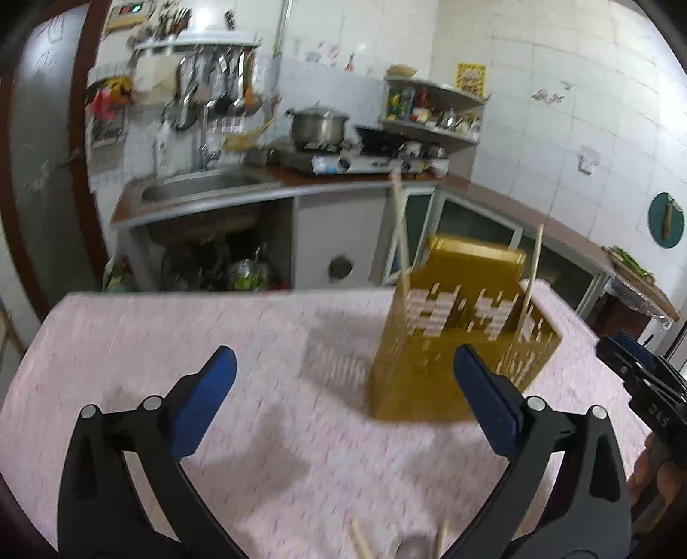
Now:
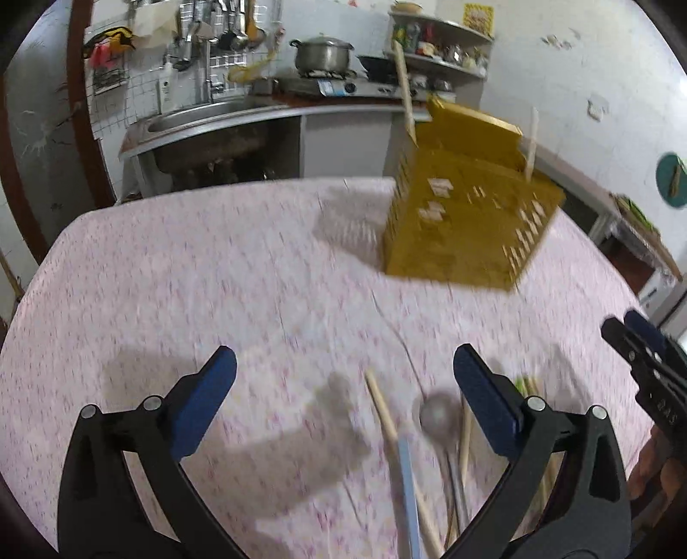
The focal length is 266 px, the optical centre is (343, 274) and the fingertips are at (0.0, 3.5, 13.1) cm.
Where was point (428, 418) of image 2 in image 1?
[404, 557]
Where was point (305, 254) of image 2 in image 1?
[290, 403]
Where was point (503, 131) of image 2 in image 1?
[503, 264]
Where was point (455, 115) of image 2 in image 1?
[451, 255]
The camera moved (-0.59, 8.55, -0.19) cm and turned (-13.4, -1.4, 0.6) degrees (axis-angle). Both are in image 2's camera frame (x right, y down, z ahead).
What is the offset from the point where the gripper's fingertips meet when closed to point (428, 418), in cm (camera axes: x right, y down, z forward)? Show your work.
Match in image 1: (404, 557)
Lens distortion: too large to triangulate
Depth ~ 15.6 cm
Right of the camera ~ 5.8 cm
Down from the camera ~ 9.9 cm
From the fingertips = (right, down, depth) - fingertips = (5.8, 9.9, 15.6) - (0.0, 3.5, 13.1) = (5.8, 6.4, 2.5) cm
Is that point where the fingertips would close? no
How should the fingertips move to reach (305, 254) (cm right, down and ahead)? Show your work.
Match in image 1: (290, 403)
Lens distortion: too large to triangulate
Depth ~ 26.5 cm
Right of the camera = (x - centre x) * depth / focal length = (305 - 343) * 26.5 / 266 = -3.8 cm
Down from the camera = (y - centre y) * depth / focal length = (254 - 274) * 26.5 / 266 = -2.0 cm
From the fingertips = (right, down, depth) - fingertips = (-3.8, -2.0, 26.5) - (0.0, 3.5, 13.1) = (-3.8, -5.5, 13.4) cm
Is that point where the fingertips would close? no
